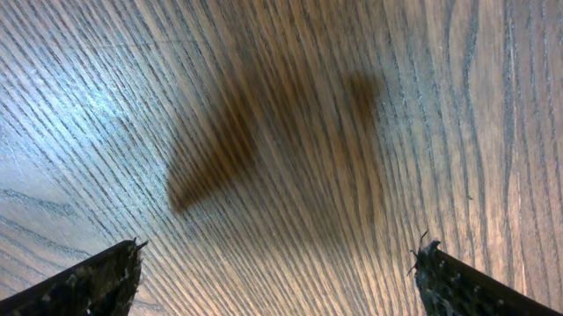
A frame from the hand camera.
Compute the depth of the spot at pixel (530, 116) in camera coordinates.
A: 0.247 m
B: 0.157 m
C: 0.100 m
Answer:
C
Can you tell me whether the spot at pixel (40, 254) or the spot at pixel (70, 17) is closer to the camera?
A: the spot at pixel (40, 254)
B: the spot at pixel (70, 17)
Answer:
B
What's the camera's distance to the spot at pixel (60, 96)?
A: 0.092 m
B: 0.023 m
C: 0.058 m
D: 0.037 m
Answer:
A
